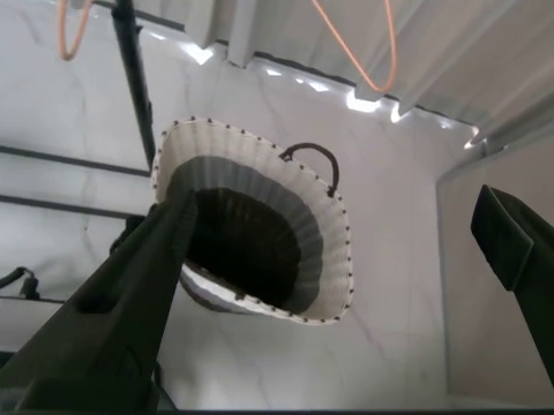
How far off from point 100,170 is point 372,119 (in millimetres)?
998

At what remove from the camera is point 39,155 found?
114.7 centimetres

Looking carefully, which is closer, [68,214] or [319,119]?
[68,214]

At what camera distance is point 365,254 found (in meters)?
1.29

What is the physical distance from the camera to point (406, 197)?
141.0 cm

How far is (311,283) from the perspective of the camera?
944mm

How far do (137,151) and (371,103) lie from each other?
0.90m

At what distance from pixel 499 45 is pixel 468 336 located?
978 mm

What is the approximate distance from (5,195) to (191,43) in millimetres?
769

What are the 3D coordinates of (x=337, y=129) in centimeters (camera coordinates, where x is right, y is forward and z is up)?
(23.7, 143.0, 30.0)

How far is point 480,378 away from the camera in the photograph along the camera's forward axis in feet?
3.60

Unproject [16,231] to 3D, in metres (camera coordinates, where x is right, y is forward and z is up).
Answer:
(-0.707, 1.074, -0.065)

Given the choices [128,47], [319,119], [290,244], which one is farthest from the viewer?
[319,119]

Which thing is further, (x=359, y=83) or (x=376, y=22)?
(x=359, y=83)

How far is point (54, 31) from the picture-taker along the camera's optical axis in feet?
4.16

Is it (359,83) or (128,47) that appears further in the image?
(359,83)

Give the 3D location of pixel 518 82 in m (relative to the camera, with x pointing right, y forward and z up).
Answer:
(0.900, 1.310, 0.467)

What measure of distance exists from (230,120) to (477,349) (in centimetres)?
112.0

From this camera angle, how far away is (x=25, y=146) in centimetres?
114.8

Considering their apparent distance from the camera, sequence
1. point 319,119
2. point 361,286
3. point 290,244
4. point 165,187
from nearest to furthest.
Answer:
1. point 165,187
2. point 290,244
3. point 361,286
4. point 319,119

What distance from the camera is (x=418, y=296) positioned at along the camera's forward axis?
4.219 ft

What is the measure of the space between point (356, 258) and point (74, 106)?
1.04 metres

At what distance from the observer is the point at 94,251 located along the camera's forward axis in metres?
1.10
